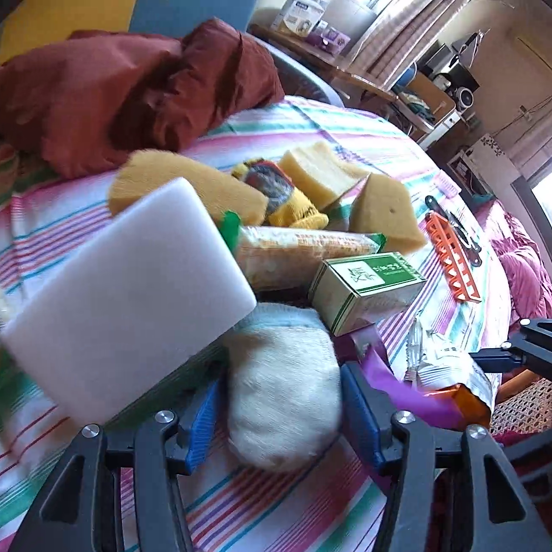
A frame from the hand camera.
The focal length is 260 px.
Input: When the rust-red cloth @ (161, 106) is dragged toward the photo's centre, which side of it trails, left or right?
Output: Left
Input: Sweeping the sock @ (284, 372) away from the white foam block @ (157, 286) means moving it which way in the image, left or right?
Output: Right
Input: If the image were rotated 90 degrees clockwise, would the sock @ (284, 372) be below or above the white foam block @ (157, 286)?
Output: Below
